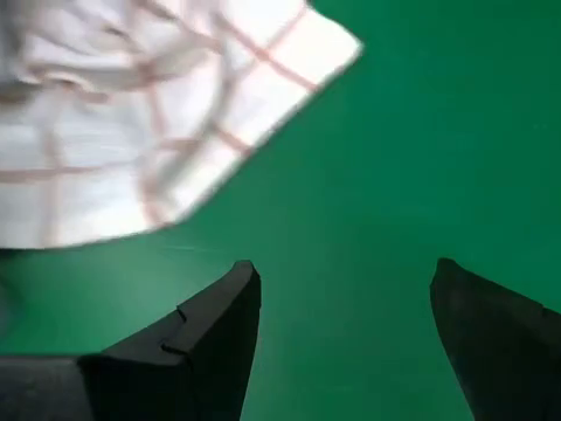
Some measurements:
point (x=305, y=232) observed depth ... 7.3 inches
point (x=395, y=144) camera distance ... 7.9 inches
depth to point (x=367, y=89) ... 8.6 inches
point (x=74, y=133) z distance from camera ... 8.2 inches
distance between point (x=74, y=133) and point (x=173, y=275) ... 3.8 inches
